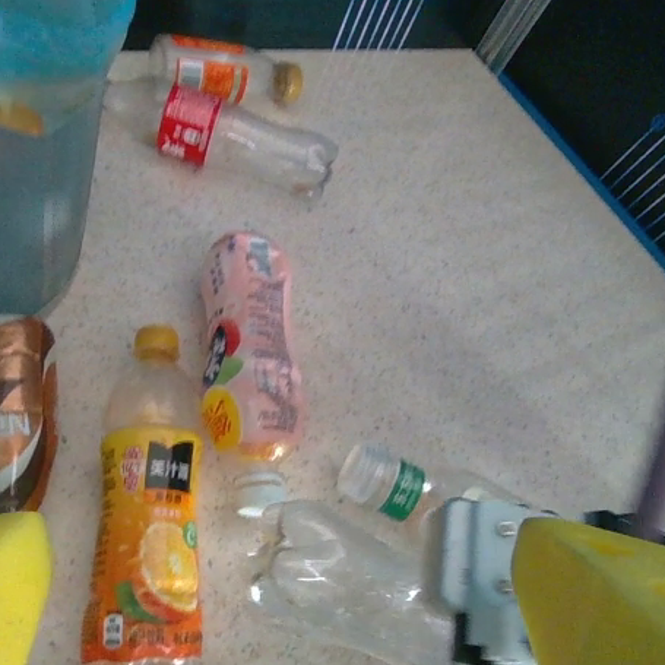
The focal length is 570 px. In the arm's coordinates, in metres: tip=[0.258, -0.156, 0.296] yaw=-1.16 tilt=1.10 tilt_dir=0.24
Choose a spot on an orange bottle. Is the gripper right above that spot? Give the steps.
Orange bottle: pixel (143, 611)
Going straight down, the gripper lands at: (133, 659)
Gap right in the picture ~ 0.002 m
Gap up in the picture ~ 0.021 m
Picture right, in the arm's axes = (cos(yaw), sin(yaw)) = (cos(-1.16), sin(-1.16)) = (0.399, -0.917)
Picture up, in the arm's axes = (-sin(yaw), cos(yaw)) = (0.917, 0.399)
Move = gap right * picture right + gap up * picture up = 0.002 * (0.399, -0.917) + 0.021 * (0.917, 0.399) = (0.020, 0.007) m
Goal = tip + move = (0.258, -0.156) + (0.020, 0.007) = (0.278, -0.149) m
Distance to move = sqrt(0.020**2 + 0.007**2) = 0.021 m
Lined up (within 0.02 m)? 0.021 >= 0.02, so no
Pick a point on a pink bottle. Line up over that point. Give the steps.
Pink bottle: pixel (253, 396)
Going straight down, the gripper lands at: (133, 659)
Gap right in the picture ~ 0.052 m
Gap up in the picture ~ 0.146 m
Picture right, in the arm's axes = (cos(yaw), sin(yaw)) = (cos(-1.16), sin(-1.16)) = (0.399, -0.917)
Picture up, in the arm's axes = (-sin(yaw), cos(yaw)) = (0.917, 0.399)
Move = gap right * picture right + gap up * picture up = 0.052 * (0.399, -0.917) + 0.146 * (0.917, 0.399) = (0.155, 0.011) m
Goal = tip + move = (0.258, -0.156) + (0.155, 0.011) = (0.413, -0.145) m
Distance to move = sqrt(0.155**2 + 0.011**2) = 0.155 m
Lined up already (within 0.02 m)? 0.155 >= 0.02, so no
